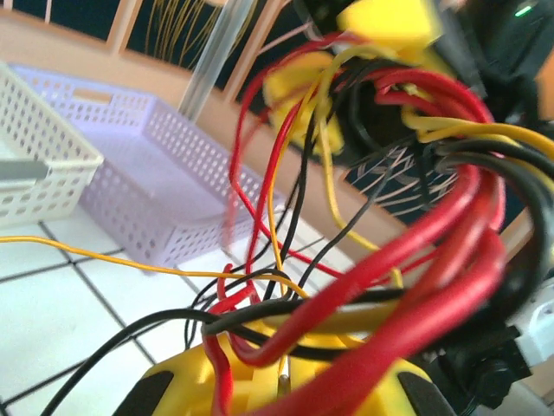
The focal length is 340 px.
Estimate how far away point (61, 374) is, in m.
0.246
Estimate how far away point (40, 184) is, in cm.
31.3
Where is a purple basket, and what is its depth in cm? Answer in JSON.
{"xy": [139, 204], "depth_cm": 35.4}
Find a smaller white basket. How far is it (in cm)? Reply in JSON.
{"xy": [35, 133], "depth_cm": 39.4}
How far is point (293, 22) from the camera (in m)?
0.777
